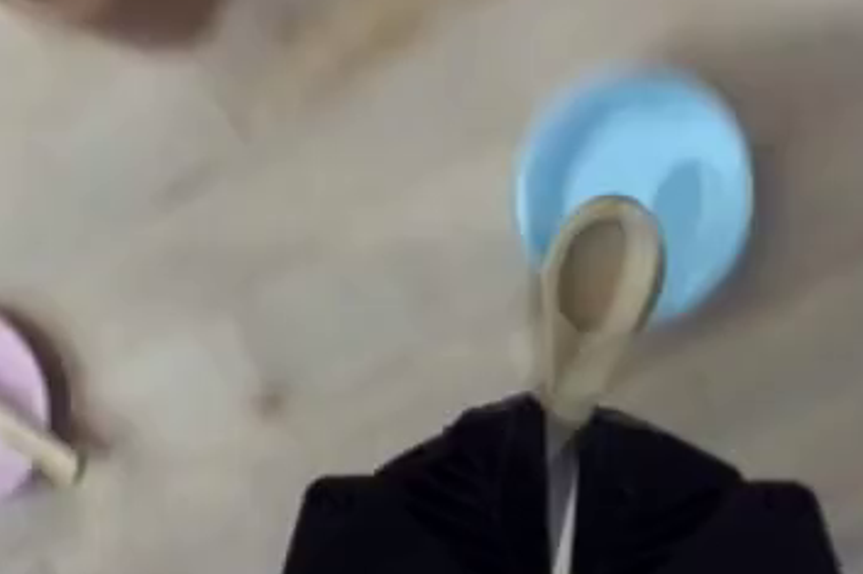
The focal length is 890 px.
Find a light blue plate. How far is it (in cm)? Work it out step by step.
Position in the image: (641, 138)
Edges: (529, 132), (747, 230)
Size in pixels = √((747 - 529)² + (230 - 132)²) = 239 px
Real size ≈ 8.0 cm
Distance from the camera = focal length · real size / size in pixels = 890 · 8.0 / 239 = 29.8 cm
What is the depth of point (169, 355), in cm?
34.9
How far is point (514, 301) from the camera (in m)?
0.32
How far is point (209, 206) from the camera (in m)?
0.34
